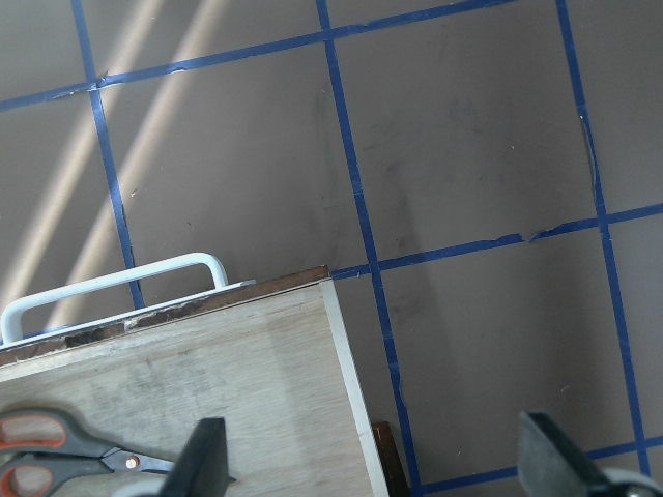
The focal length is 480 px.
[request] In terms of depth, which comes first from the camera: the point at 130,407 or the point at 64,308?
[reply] The point at 130,407
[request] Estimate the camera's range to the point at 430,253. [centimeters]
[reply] Approximately 49 cm
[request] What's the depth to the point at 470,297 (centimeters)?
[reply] Approximately 49 cm
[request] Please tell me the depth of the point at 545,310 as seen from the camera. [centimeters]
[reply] Approximately 49 cm
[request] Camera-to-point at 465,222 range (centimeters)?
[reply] Approximately 48 cm
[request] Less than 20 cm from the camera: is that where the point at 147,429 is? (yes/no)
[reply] No
